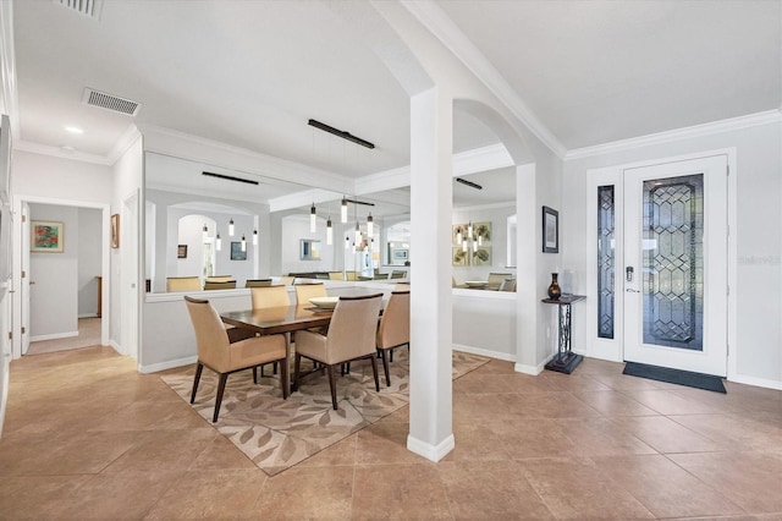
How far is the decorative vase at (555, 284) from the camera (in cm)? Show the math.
Edges: (554, 272), (554, 300)
Physical size ≈ 31.4 cm
Size in the image = 300 − 272 = 28 px
Focal length ≈ 340 px
Depth = focal length × physical size ÷ size in the image = 340 × 31.4 ÷ 28 = 381.3 cm
